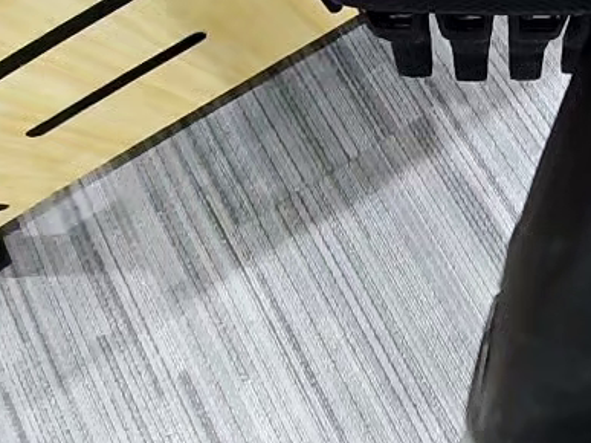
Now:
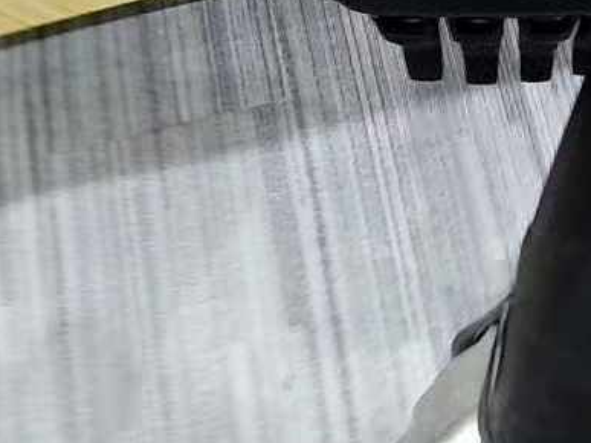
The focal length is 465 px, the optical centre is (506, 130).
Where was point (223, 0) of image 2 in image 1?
[340, 39]
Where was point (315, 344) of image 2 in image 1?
hidden
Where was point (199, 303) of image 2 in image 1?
[433, 308]
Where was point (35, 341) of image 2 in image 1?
[291, 404]
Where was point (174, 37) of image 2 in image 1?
[310, 86]
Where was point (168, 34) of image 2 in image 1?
[303, 85]
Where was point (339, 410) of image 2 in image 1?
out of view
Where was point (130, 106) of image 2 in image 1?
[295, 159]
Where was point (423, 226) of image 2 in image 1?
out of view
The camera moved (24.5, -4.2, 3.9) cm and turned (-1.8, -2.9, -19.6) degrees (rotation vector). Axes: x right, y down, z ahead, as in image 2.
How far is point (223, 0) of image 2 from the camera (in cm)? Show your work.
Same point in image 1: (340, 39)
Lens distortion: small
Corrected for the turn = (340, 39) rotated by (1.8, 2.9, 19.6) degrees = (406, -21)
Parallax in x = 406 - 223 = 183 px
Pixels from centre = 406 - 506 = -100 px
Depth = (focal length * move right - pixels from centre * move ahead) / parallax = (465 * 24.5 - (-100) * 3.9) / 183 = (11392.5 - (-390)) / 183 = 11782.5 / 183 = 64.4 cm
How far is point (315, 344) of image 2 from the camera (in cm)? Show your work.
Same point in image 1: hidden, so can't triangulate
Estimated depth ~ 56.7 cm
